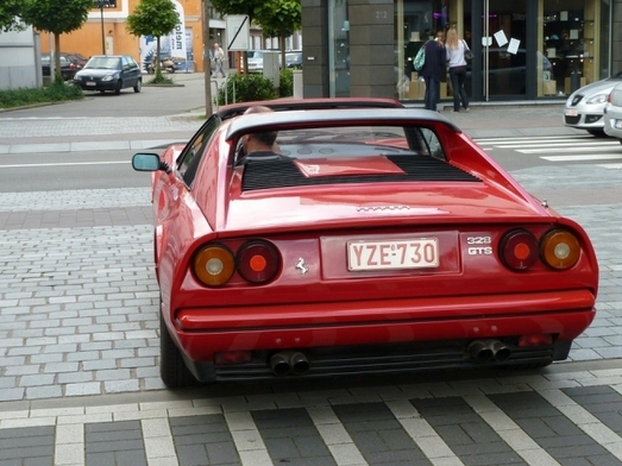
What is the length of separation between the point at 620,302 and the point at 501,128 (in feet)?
50.2

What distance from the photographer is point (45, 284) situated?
8.31m

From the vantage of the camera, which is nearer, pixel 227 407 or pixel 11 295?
pixel 227 407

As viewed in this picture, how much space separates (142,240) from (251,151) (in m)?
4.41

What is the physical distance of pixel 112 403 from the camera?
5.54 metres

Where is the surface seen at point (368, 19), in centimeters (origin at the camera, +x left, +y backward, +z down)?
(-130, -2667, -486)

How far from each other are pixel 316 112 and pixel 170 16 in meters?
50.9

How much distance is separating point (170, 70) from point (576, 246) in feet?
220

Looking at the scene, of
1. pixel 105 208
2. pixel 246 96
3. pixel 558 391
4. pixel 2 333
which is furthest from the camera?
pixel 246 96

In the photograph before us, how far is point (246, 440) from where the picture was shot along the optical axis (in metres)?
4.97

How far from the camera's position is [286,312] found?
4.73 metres

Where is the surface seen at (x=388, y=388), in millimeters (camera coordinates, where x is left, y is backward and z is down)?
(-375, -5696, 752)

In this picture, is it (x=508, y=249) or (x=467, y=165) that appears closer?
(x=508, y=249)

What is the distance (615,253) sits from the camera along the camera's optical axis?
9059 mm

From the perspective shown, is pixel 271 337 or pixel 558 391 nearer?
pixel 271 337

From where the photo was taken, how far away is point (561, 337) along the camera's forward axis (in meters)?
5.01

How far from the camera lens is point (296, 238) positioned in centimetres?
479

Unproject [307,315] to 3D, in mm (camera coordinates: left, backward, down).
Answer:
(14, -4706, 331)

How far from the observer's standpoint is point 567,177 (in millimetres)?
14393

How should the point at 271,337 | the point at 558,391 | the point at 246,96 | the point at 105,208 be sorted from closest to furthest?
1. the point at 271,337
2. the point at 558,391
3. the point at 105,208
4. the point at 246,96

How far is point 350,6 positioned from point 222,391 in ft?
73.3

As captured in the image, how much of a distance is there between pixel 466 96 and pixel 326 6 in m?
4.16

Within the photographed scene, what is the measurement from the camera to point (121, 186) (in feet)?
48.6
